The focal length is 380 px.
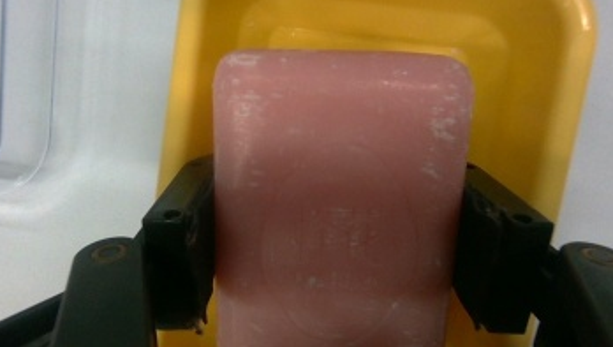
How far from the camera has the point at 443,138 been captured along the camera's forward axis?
0.066 metres

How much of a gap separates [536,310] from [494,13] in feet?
0.227

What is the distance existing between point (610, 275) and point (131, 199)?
0.417ft

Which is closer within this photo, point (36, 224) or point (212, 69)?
point (212, 69)

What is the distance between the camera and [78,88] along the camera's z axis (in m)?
0.126

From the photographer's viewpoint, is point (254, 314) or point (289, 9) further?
point (289, 9)

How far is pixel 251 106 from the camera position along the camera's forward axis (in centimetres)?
6.5

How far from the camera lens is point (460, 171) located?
2.72 inches

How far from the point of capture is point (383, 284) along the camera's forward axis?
2.80 inches

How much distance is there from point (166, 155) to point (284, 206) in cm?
4.0

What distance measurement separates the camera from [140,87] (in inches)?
4.92

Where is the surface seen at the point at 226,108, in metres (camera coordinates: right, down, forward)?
(-0.014, -0.011, 0.066)

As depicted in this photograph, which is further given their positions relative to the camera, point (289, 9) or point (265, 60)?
point (289, 9)

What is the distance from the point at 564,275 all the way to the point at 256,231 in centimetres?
5.1

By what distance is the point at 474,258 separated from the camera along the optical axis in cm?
7.1

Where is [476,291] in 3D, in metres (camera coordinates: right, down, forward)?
(0.030, 0.021, 0.071)

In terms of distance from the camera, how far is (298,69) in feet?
0.213
